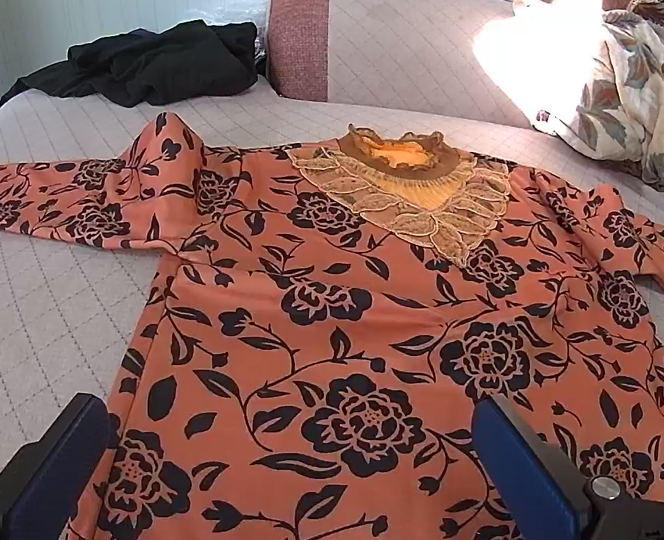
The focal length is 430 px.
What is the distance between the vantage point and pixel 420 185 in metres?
0.473

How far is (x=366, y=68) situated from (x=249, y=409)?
0.594 m

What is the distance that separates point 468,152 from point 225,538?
51.1 centimetres

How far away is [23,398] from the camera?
23.4 cm

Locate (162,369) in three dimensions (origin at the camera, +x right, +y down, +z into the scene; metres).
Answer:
(-0.113, 0.067, 0.264)

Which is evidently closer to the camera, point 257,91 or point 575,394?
point 575,394

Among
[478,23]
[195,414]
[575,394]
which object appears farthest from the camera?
[478,23]

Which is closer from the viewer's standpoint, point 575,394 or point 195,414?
point 195,414

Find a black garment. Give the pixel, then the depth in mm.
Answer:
(152, 64), 549 mm

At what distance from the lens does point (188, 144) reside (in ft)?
1.320

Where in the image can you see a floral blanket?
(651,89)

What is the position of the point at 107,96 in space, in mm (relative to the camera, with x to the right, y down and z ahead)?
(-353, -281, 572)

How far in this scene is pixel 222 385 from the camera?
0.265m

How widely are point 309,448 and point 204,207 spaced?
252mm

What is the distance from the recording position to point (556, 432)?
257 millimetres

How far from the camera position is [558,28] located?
566 mm

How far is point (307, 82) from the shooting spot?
668mm

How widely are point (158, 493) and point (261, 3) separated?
0.849 metres

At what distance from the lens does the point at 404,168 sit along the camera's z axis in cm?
49.1
